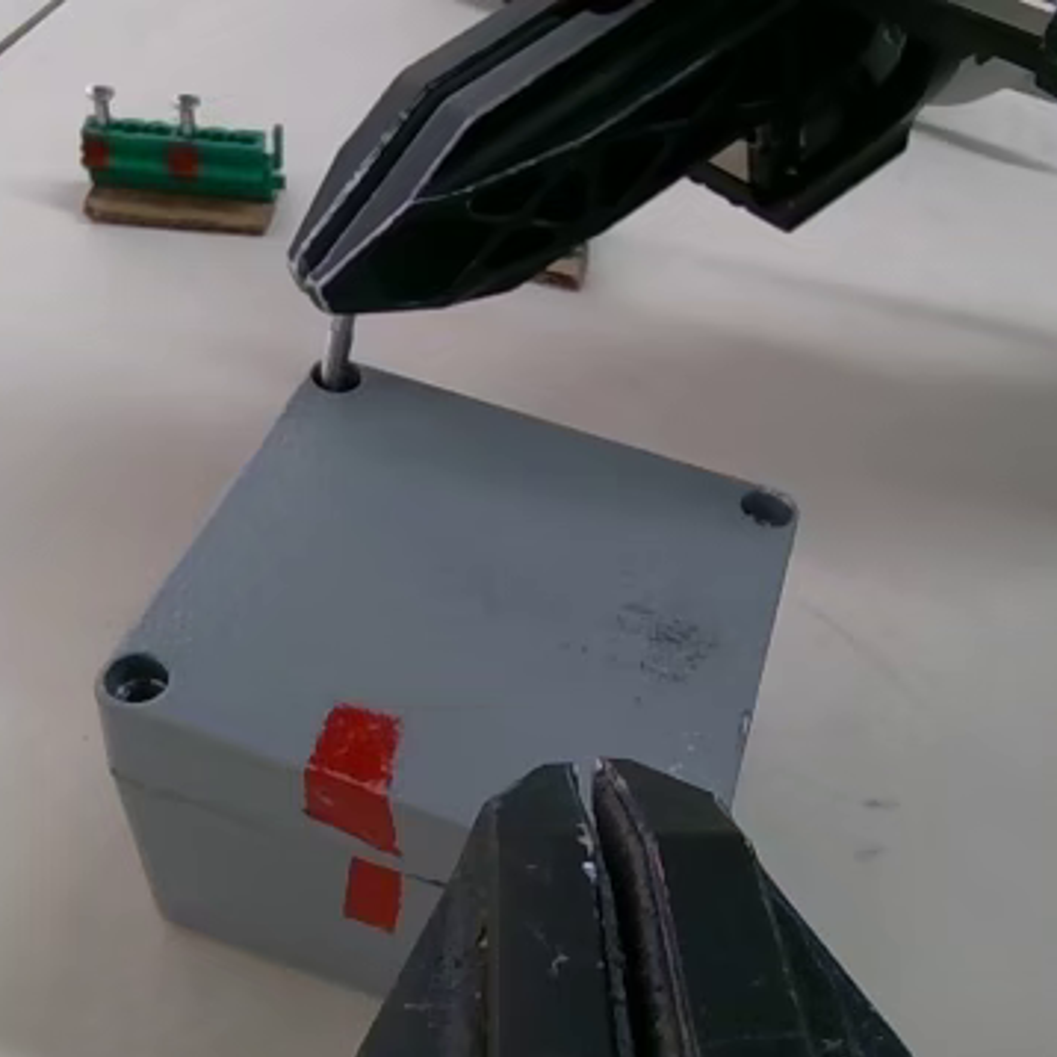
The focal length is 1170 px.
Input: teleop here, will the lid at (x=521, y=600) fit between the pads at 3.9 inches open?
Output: yes
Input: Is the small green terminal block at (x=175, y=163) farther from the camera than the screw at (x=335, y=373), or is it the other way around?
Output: the small green terminal block
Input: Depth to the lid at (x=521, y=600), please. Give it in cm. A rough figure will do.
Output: 15 centimetres
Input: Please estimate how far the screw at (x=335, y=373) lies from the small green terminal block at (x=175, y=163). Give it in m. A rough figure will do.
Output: 0.14 metres
